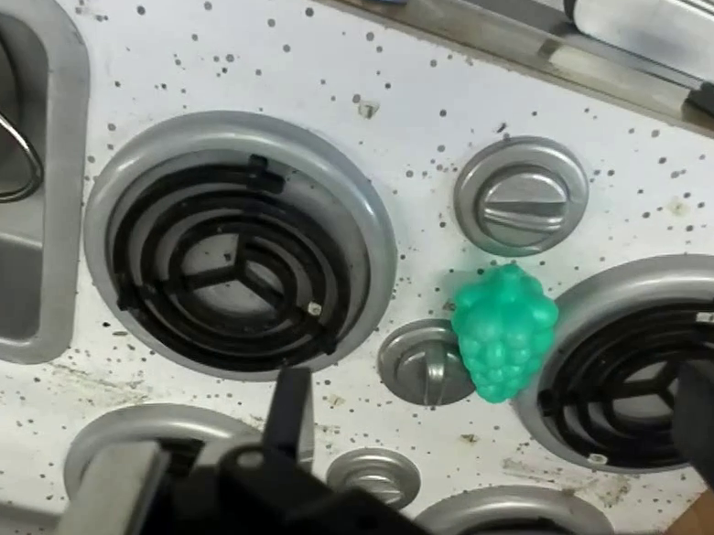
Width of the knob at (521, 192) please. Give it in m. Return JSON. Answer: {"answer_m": 0.052}
